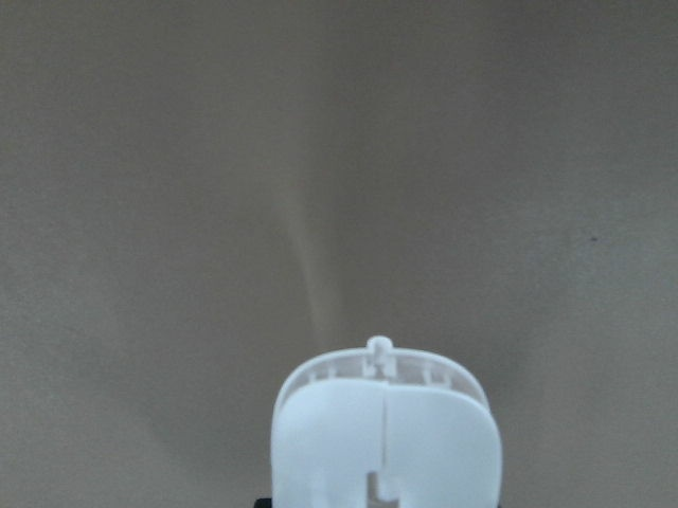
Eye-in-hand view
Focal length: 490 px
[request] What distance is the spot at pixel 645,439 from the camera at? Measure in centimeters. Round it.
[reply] 22
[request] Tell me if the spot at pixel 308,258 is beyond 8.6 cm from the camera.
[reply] yes
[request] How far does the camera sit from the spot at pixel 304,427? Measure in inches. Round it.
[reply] 5
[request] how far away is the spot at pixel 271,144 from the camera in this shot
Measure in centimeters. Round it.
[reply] 15
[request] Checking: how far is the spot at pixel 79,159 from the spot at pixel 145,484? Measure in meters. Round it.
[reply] 0.14
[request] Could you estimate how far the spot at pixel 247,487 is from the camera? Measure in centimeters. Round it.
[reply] 21
